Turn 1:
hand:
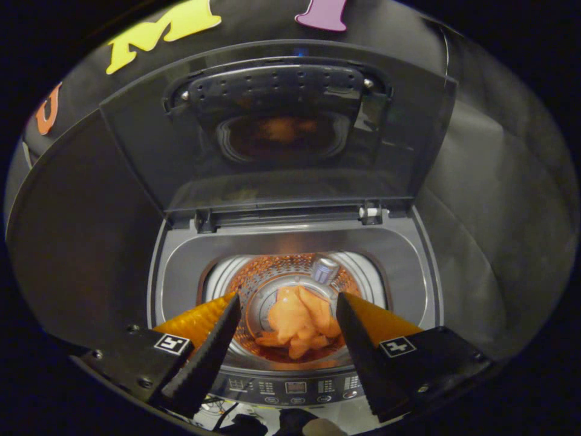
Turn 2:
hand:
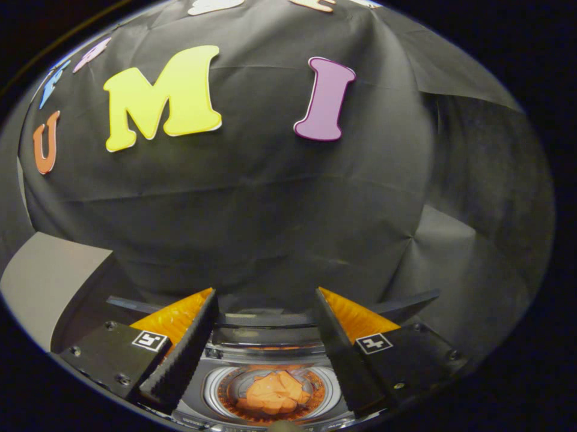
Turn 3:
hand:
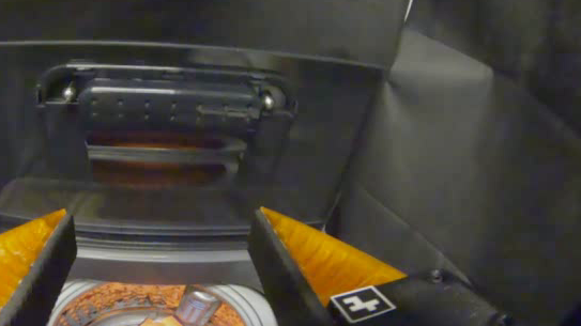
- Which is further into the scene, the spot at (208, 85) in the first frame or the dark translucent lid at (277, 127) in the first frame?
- the dark translucent lid at (277, 127) in the first frame
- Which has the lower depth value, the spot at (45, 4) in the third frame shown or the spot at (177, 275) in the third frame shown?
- the spot at (177, 275) in the third frame shown
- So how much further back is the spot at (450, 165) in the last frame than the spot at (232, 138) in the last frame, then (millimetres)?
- 342 mm
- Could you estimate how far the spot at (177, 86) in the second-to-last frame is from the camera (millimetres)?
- 303 mm
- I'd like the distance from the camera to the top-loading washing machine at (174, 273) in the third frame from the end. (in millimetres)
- 230 mm
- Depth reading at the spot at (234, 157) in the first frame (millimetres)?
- 187 mm
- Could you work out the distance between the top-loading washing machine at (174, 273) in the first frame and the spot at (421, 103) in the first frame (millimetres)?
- 380 mm
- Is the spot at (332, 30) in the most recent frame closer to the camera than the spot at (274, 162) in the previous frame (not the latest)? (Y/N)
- N
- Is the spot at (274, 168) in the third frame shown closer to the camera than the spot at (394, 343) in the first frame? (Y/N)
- N
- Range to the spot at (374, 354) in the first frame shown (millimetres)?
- 60 mm
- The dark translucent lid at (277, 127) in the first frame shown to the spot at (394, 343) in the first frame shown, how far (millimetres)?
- 197 mm
